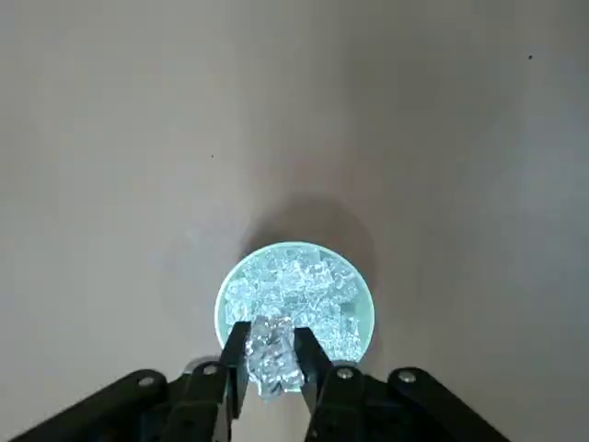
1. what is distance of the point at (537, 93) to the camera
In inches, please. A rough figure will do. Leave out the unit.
13
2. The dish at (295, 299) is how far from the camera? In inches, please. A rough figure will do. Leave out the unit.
12
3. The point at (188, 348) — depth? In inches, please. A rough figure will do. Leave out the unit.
14
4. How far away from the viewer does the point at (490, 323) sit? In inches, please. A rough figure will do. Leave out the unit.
14
